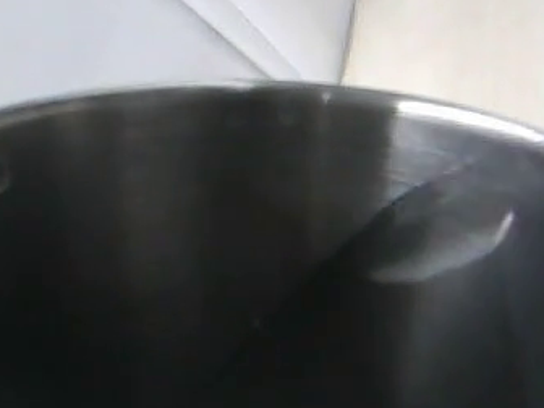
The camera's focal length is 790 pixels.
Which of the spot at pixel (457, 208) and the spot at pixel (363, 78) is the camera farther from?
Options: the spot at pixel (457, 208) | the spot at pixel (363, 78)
the spot at pixel (363, 78)
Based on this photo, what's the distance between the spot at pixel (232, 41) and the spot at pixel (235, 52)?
1.0 centimetres
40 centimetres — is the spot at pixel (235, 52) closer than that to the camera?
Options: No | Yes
No
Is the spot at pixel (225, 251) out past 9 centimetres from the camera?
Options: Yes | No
Yes
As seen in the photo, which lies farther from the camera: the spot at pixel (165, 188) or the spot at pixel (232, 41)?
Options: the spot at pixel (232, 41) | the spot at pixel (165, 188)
the spot at pixel (232, 41)
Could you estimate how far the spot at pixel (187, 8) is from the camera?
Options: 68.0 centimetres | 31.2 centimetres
68.0 centimetres
